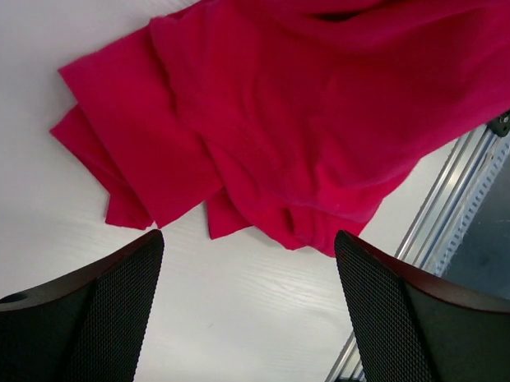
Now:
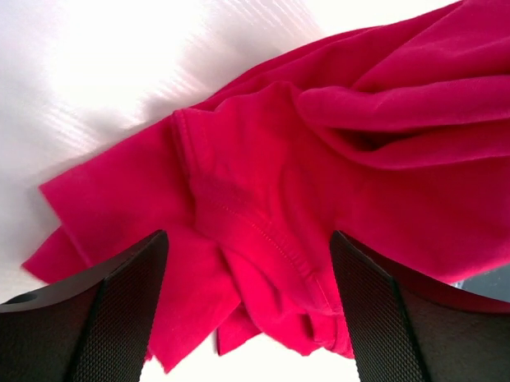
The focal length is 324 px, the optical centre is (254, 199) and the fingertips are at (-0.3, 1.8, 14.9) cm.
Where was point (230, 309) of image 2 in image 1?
[214, 189]
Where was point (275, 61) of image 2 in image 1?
out of view
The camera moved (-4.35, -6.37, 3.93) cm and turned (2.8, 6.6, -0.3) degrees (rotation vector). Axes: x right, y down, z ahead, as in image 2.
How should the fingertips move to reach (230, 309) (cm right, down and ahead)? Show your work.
In image 1: (214, 189)
Lens distortion: small
With the camera's turn undone = (214, 189) rotated by (-2.8, -6.6, 0.3) degrees = (175, 204)
Parallax in y = 204 - 309 = -105 px
Pixels from centre = 204 - 199 = 5 px
Depth = (focal length * move down - pixels from centre * move ahead) / parallax = (324 * (-6.37) - 5 * 3.93) / (-105) = (-2063.88 - 19.65) / (-105) = -2083.53 / (-105) = 19.8 cm
Right of the camera = (x - centre x) * depth / focal length = (230 - 254) * 19.8 / 324 = -1.5 cm
Down from the camera = (y - centre y) * depth / focal length = (309 - 199) * 19.8 / 324 = 6.7 cm
Offset = (right, down, depth) - fingertips = (-1.5, 6.7, 19.8) - (-0.3, 1.8, 14.9) = (-1.2, 4.9, 4.9) cm
Would closing now pinch that exact spot? no
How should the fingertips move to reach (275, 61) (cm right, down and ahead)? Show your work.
In image 1: out of view, so can't triangulate
Estimated depth ≈ 18.5 cm
Right of the camera = (x - centre x) * depth / focal length = (275 - 254) * 18.5 / 324 = 1.2 cm
Down from the camera = (y - centre y) * depth / focal length = (61 - 199) * 18.5 / 324 = -7.9 cm
Offset = (right, down, depth) - fingertips = (1.2, -7.9, 18.5) - (-0.3, 1.8, 14.9) = (1.5, -9.7, 3.6) cm
Would closing now pinch that exact spot? no
